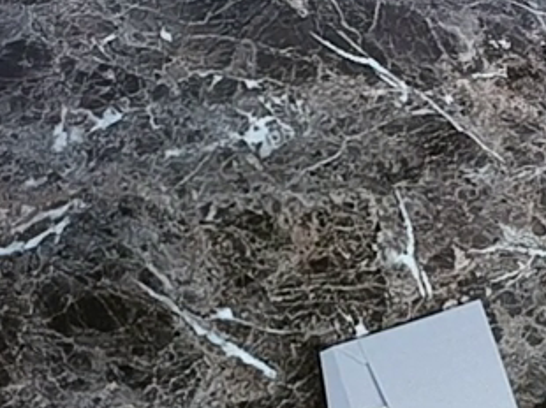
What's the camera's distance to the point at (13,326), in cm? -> Around 26.7 centimeters.
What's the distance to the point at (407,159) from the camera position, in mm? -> Estimated at 394 millimeters.
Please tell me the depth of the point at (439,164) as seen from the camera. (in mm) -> 403 millimeters, roughly.
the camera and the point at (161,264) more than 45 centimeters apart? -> No.
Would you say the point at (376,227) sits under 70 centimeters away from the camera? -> Yes.
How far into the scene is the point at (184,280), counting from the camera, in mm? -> The depth is 308 millimeters.
